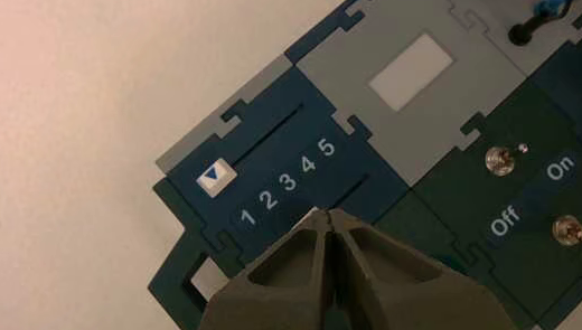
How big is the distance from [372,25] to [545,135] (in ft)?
0.407

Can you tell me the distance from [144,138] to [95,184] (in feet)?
0.168

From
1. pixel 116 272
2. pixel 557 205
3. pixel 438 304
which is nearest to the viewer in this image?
pixel 438 304

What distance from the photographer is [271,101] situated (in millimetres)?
291

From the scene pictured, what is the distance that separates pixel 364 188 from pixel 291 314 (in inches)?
8.21

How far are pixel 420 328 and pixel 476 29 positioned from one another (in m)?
0.264

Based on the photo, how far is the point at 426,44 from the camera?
296mm

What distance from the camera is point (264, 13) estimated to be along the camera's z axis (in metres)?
0.393

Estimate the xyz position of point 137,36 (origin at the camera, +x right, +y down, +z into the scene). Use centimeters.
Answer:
(-12.5, -10.5, 39.0)

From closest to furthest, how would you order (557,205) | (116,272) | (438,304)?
(438,304) → (557,205) → (116,272)

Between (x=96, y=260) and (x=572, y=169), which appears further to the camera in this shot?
(x=96, y=260)

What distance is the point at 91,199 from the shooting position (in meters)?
0.374

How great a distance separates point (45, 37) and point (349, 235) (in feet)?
1.193

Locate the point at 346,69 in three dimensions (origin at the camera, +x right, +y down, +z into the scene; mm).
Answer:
(34, -58, 294)

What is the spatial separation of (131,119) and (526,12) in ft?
0.959

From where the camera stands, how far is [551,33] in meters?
0.296

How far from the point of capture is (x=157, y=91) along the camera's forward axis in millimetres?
385

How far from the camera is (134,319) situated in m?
0.365

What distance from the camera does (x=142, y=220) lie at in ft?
1.223

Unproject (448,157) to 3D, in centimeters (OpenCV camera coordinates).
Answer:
(9.3, -0.5, 28.6)

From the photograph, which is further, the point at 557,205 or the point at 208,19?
the point at 208,19

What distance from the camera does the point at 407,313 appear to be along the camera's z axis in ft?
0.270

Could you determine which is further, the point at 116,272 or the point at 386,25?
the point at 116,272
